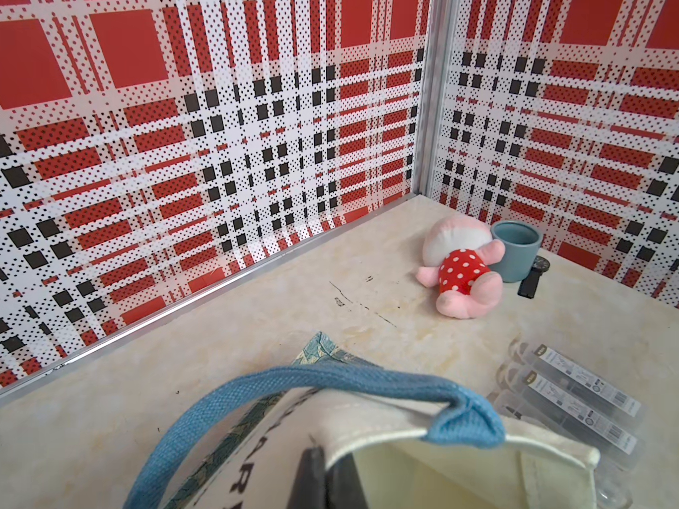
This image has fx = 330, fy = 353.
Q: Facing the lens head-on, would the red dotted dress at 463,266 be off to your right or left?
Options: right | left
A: left
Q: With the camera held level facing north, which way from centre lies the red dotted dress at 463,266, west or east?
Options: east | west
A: east
